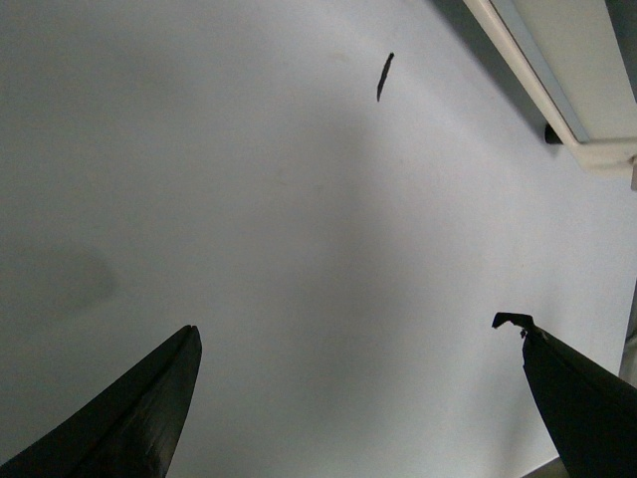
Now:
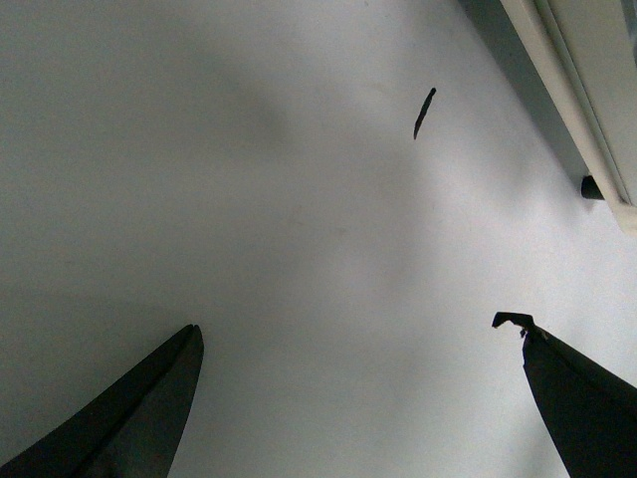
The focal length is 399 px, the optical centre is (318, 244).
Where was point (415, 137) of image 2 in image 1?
[378, 100]
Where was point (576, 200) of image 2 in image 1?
[541, 147]
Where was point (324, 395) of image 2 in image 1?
[320, 332]
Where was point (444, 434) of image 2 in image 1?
[432, 365]
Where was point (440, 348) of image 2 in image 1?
[421, 288]
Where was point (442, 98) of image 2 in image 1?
[401, 61]
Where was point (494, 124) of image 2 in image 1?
[453, 82]
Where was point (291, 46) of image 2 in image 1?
[259, 28]
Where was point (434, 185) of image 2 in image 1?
[401, 142]
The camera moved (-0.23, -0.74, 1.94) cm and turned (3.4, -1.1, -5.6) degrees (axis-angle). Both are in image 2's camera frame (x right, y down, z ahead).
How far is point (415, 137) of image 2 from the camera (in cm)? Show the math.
Same point in image 1: (378, 100)
Lens distortion: small
Corrected for the turn = (378, 100) rotated by (-3.4, 1.1, 5.6) degrees = (397, 133)
Shift in x = 397 - 415 = -18 px
Pixels from centre = 397 - 318 = 79 px
Depth = (focal length · move right - pixels from centre · move ahead) / shift = (399 · (-0.23) - 79 · 1.94) / (-18) = (-91.77 - 153.26) / (-18) = -245.03 / (-18) = 13.6 cm
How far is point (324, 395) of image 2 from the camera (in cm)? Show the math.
Same point in image 1: (320, 332)
Lens distortion: small
Corrected for the turn = (320, 332) rotated by (-3.4, 1.1, 5.6) degrees = (318, 357)
Shift in y = 357 - 395 = -38 px
Pixels from centre = 357 - 244 = 113 px
Depth = (focal length · move down - pixels from centre · move ahead) / shift = (399 · (-0.74) - 113 · 1.94) / (-38) = (-295.26 - 219.22) / (-38) = -514.48 / (-38) = 13.5 cm
